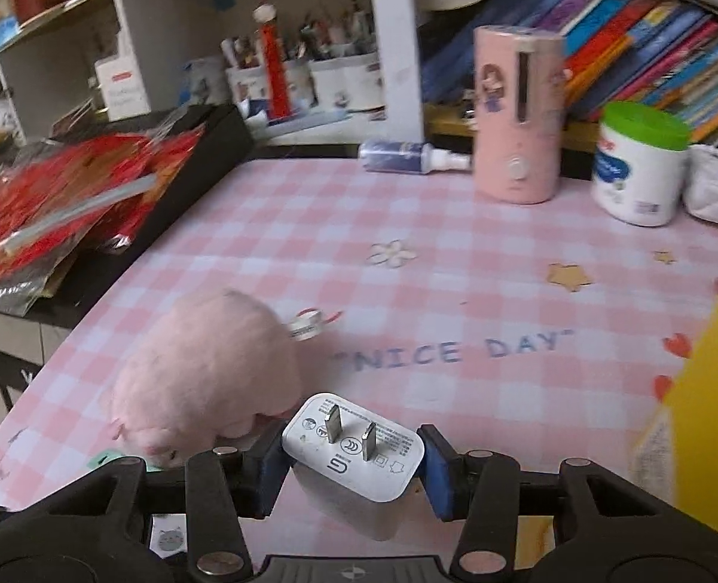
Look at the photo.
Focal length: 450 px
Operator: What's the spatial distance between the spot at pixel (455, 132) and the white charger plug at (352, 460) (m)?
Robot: It's about 0.450 metres.
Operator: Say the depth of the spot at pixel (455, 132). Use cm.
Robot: That's 48.4 centimetres.
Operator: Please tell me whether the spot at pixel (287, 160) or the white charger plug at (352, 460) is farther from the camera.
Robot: The spot at pixel (287, 160) is farther.
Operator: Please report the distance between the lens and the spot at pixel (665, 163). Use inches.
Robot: It's roughly 12.6 inches from the lens.
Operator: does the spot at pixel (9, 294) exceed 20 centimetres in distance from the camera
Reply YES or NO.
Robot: YES
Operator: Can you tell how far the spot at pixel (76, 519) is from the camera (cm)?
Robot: Its depth is about 5.6 centimetres.
